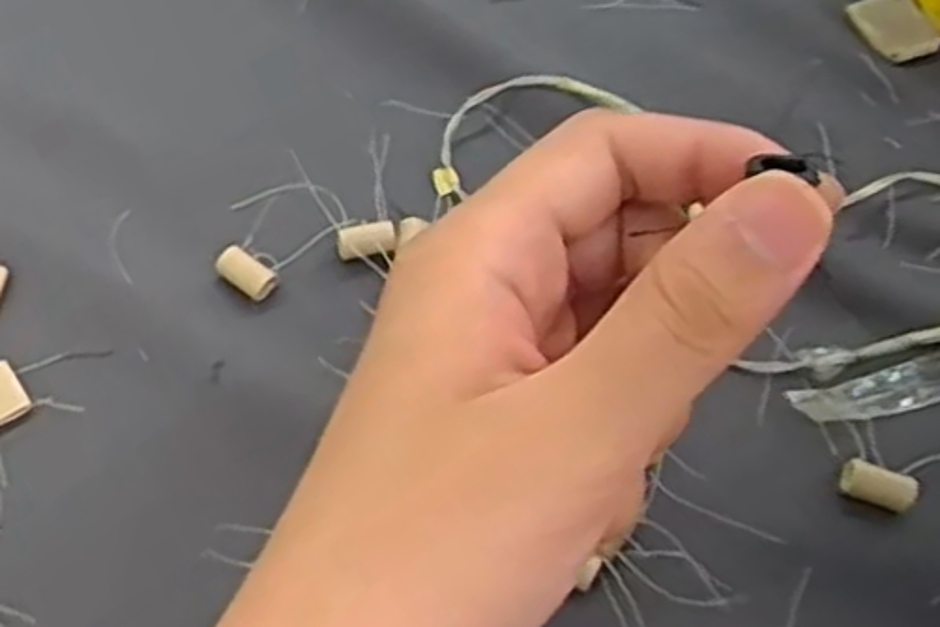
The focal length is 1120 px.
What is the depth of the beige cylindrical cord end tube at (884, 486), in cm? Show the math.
Edge pixels: (839, 473), (918, 499)
Actual span ~ 2.6 cm
Span in pixels = sqrt((918 - 839)**2 + (499 - 473)**2) = 83 px
Distance = focal length * actual span / span in pixels = 1120 * 2.6 / 83 = 35.1 cm
